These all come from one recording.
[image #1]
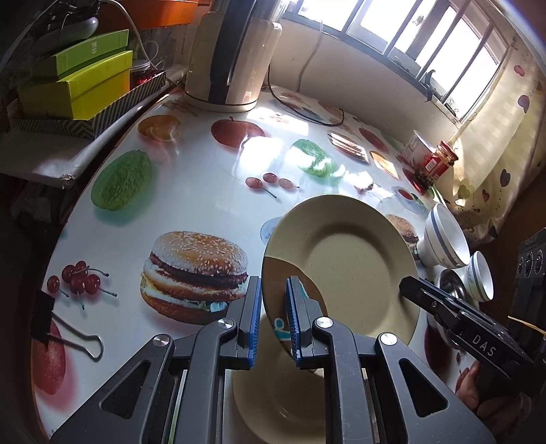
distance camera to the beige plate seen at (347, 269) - 0.149 m.
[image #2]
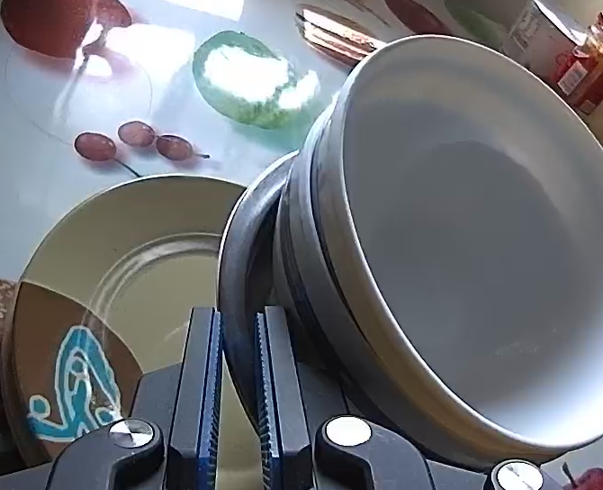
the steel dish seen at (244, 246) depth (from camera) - 0.131 m.
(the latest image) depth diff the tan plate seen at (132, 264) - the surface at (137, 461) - 0.123 m.
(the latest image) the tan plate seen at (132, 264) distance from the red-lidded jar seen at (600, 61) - 0.484 m.
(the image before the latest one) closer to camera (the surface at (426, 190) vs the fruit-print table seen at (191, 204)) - The fruit-print table seen at (191, 204).
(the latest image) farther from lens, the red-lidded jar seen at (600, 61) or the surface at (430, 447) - The red-lidded jar seen at (600, 61).
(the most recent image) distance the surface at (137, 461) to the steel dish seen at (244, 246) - 0.066 m.
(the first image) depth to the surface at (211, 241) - 0.188 m.
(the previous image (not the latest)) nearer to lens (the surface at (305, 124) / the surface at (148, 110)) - The surface at (148, 110).
